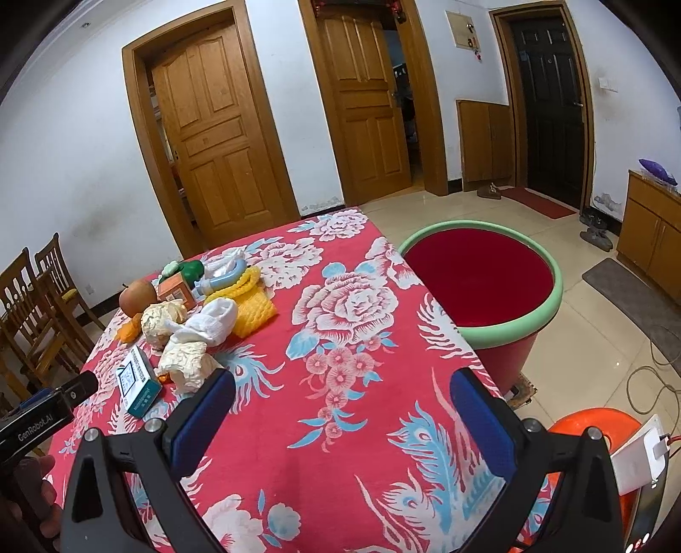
The surface at x=224, y=153 and the surface at x=447, y=199 are 1890mm apart.
Of the surface at x=345, y=215 and the surface at x=234, y=140, the one nearer the lens is the surface at x=345, y=215.
The surface at x=282, y=303 lies at a distance from the surface at x=234, y=140 of about 1961mm.
The image puts the surface at x=447, y=199 at a depth of 2037mm.
Seen from the camera, the surface at x=224, y=153 lies at a depth of 1692mm.
The range from the camera to the surface at x=270, y=481 is 139mm.
The z-distance from the camera to the surface at x=282, y=303 is 301mm.
The range from the camera to the surface at x=269, y=313 is 272mm.
